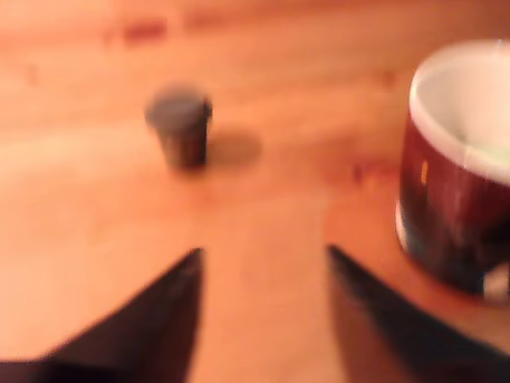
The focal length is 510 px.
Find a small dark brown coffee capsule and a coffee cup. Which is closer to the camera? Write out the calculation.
Small dark brown coffee capsule: pixel (179, 126), depth ≈ 25.6 cm
Coffee cup: pixel (501, 180), depth ≈ 17.1 cm
Depths: 17.1 < 25.6
Closer to the camera: coffee cup
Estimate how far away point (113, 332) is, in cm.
8.9
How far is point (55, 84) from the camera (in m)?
0.358
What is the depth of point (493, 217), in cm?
18.4
